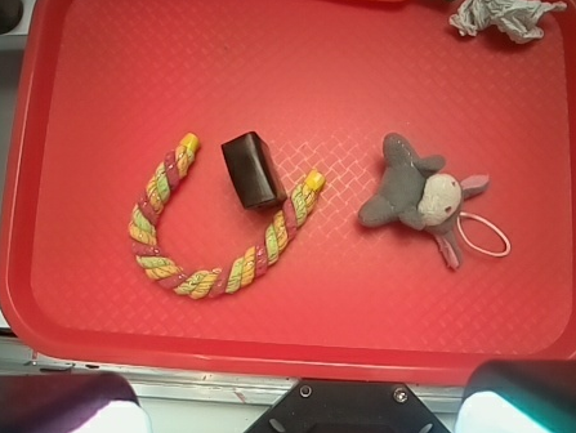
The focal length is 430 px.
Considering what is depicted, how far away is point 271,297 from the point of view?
0.932ft

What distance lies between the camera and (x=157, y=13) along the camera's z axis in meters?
0.32

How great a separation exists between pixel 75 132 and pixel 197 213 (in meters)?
0.11

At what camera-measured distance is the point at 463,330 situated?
0.28 m

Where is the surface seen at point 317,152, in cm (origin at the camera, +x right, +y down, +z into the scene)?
(2.1, -4.5, 30.0)

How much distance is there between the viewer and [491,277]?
28.4cm

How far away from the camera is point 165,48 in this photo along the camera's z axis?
31.6 cm

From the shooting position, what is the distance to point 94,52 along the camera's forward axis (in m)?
0.32

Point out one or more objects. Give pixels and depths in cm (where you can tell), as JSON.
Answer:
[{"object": "black block", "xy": [251, 169], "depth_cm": 26.1}, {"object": "white paper", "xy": [503, 9]}, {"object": "grey-and-white plush mouse", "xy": [419, 192]}, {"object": "red tray", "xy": [88, 12], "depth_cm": 32.2}, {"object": "U-shaped coloured rope toy", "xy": [200, 282]}]

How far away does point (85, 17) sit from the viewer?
12.65 inches

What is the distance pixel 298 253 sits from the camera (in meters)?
0.29

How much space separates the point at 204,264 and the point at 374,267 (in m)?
0.12

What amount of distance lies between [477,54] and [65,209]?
317 mm

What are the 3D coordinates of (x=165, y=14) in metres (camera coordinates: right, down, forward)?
(-0.091, -0.151, 0.320)

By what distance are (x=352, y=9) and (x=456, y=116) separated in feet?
0.36
